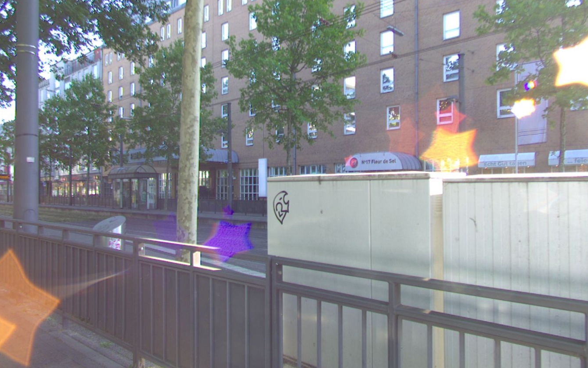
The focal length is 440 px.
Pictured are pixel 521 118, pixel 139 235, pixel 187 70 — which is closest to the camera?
pixel 187 70

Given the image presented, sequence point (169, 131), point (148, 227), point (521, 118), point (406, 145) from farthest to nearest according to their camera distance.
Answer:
point (406, 145), point (169, 131), point (521, 118), point (148, 227)

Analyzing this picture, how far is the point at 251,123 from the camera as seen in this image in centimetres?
4238

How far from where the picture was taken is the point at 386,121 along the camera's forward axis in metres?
32.5

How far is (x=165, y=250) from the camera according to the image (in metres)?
10.2

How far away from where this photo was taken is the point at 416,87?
30.7 meters

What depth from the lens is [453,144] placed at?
29.0 m

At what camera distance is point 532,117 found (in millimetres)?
21675

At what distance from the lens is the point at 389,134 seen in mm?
32216

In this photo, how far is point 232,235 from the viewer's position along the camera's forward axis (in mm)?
16287

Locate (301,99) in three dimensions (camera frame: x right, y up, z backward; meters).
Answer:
(0.33, 3.76, -20.03)

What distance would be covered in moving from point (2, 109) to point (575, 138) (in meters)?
44.0

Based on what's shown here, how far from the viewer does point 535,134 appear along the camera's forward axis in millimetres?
21584

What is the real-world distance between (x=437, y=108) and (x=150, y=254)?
24866mm

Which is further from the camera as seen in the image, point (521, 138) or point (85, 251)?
point (521, 138)

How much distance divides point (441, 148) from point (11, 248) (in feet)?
91.5

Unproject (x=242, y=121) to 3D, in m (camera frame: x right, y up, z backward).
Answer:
(-5.04, 6.03, -43.15)

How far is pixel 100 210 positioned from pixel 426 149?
24.7 metres

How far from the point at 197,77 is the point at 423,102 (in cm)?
2880

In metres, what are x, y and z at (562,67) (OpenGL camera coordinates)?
(7.64, 3.22, -12.60)

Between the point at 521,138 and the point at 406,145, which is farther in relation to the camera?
the point at 406,145

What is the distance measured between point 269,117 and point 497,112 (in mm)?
15233

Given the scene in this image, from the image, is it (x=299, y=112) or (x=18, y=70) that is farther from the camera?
(x=299, y=112)
